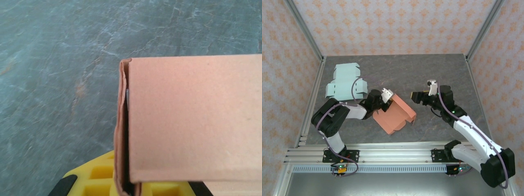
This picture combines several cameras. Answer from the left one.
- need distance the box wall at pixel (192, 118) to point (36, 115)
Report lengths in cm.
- About 15.6 cm, straight-line.
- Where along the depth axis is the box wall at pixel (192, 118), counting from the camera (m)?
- Estimated at 0.051 m.
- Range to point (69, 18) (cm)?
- The depth is 24.3 cm.
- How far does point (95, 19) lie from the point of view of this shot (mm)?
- Approximately 240 mm.
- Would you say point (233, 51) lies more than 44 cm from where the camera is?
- no
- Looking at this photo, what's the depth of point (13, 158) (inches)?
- The depth is 5.4 in.
